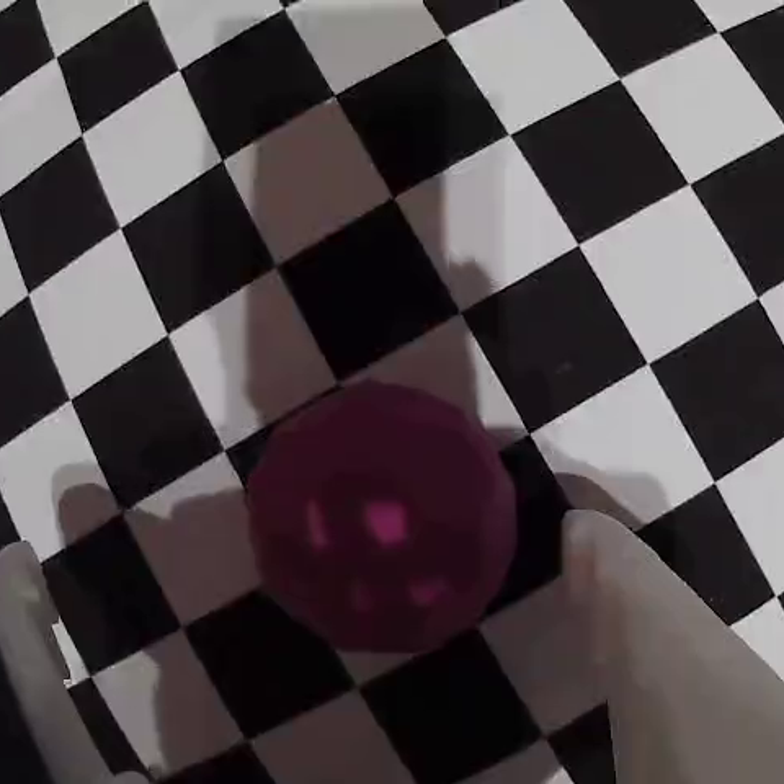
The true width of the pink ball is 1.3 inches.
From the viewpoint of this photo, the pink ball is 4.0 inches away.
